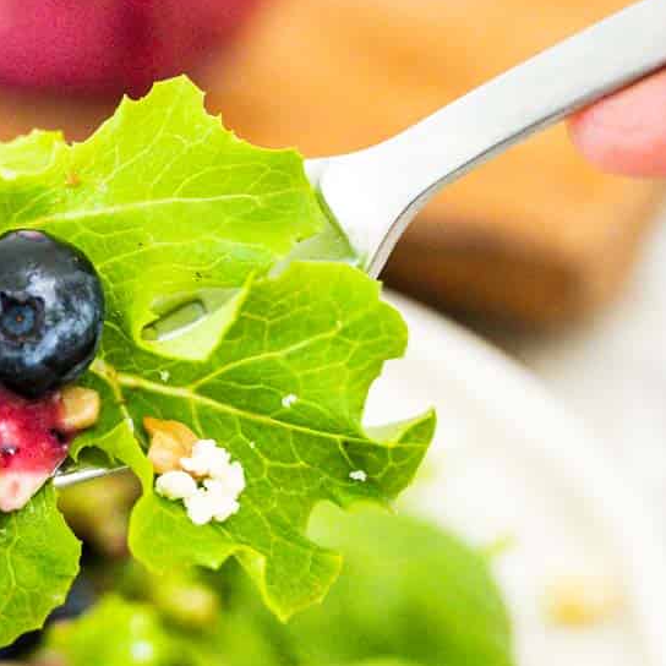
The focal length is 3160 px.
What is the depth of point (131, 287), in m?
0.302
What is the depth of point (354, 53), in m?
0.498
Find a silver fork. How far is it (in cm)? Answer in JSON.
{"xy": [443, 158], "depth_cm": 31.8}
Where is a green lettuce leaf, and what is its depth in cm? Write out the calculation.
Pixel: (172, 367)
Opposite edges: (172, 81), (190, 566)
Apparent span = sqrt((190 - 172)^2 + (566 - 81)^2) = 485 px
Physical span: about 4.6 cm
Distance from the camera = focal length * physical span / apparent span = 3160 * 4.6 / 485 = 30.0 cm
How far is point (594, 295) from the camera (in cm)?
44.4
